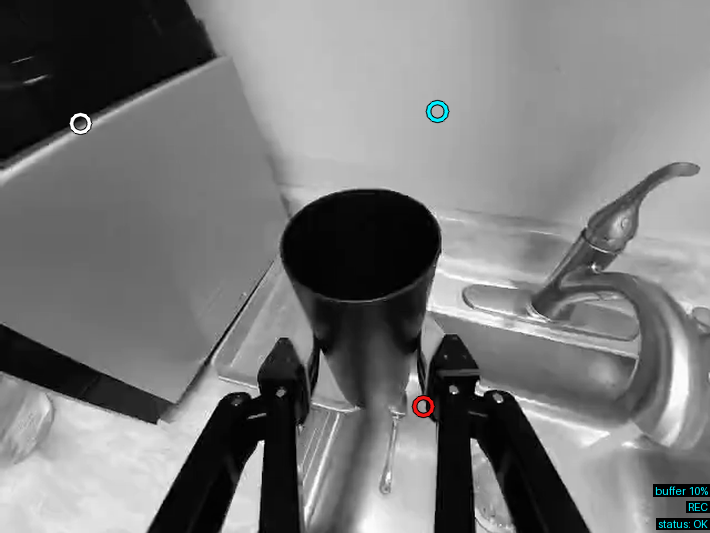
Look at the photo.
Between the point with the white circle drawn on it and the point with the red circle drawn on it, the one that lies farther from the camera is the point with the red circle drawn on it.
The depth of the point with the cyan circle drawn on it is thirty-six centimetres.
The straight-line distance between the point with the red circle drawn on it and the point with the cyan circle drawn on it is fifty-three centimetres.
